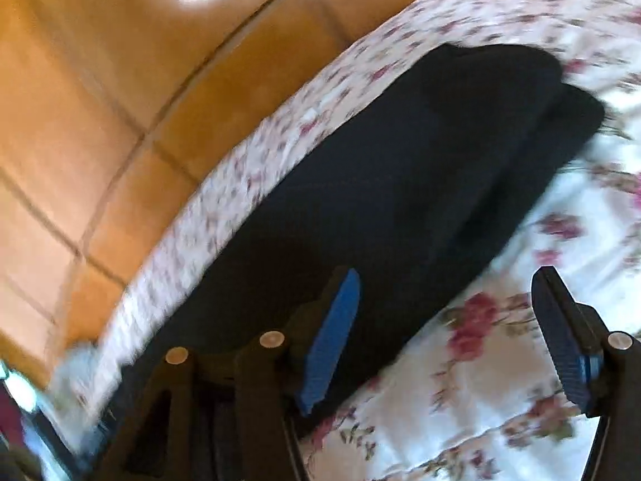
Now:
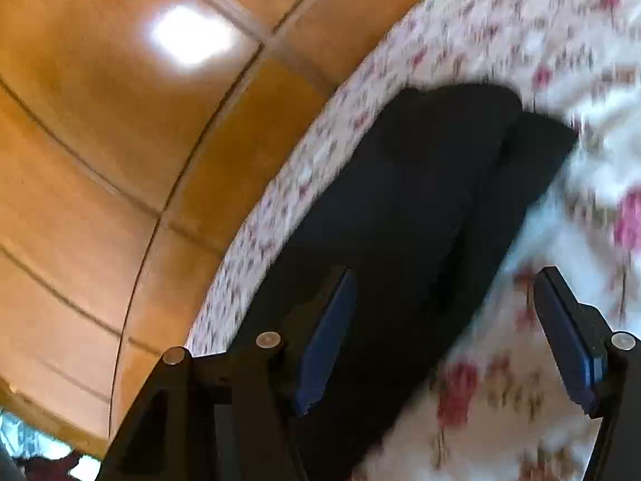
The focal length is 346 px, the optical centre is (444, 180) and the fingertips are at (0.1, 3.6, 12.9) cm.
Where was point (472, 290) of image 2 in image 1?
[498, 232]
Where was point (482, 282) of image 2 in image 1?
[508, 225]
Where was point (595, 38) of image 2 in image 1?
[627, 45]
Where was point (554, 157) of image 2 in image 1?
[585, 130]
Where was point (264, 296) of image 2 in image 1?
[249, 228]
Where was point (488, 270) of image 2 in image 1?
[515, 215]
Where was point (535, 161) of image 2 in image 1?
[567, 130]
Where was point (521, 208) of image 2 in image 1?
[551, 168]
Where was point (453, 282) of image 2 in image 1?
[480, 224]
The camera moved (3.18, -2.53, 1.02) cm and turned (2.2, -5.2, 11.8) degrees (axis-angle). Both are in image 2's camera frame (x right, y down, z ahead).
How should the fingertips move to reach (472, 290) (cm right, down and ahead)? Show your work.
Same point in image 1: (498, 232)
Lens distortion: small
With the camera's turn undone = (498, 232) rotated by (-2.2, 5.2, -11.8) degrees = (542, 231)
Disparity in x = 542 - 472 = 70 px
Pixels from centre = 542 - 444 = 98 px
Depth = (focal length * move right - pixels from centre * move ahead) / disparity = (346 * 3.18 - 98 * 1.02) / 70 = (1100.28 - 99.96) / 70 = 1000.32 / 70 = 14.3 cm
Right of the camera ~ 1.2 cm
Down from the camera ~ 4.8 cm
Offset = (right, down, depth) - fingertips = (1.2, 4.8, 14.3) - (0.1, 3.6, 12.9) = (1.1, 1.2, 1.4) cm
Between the fingers? maybe
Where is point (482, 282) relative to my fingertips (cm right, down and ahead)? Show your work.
Same point in image 1: (508, 225)
Lens distortion: small
With the camera's turn undone = (508, 225) rotated by (-2.2, 5.2, -11.8) degrees = (551, 222)
Disparity in x = 551 - 482 = 69 px
Pixels from centre = 551 - 444 = 107 px
Depth = (focal length * move right - pixels from centre * move ahead) / disparity = (346 * 3.18 - 107 * 1.02) / 69 = (1100.28 - 109.14) / 69 = 991.14 / 69 = 14.4 cm
Right of the camera ~ 1.6 cm
Down from the camera ~ 4.4 cm
Offset = (right, down, depth) - fingertips = (1.6, 4.4, 14.4) - (0.1, 3.6, 12.9) = (1.5, 0.8, 1.5) cm
Between the fingers? maybe
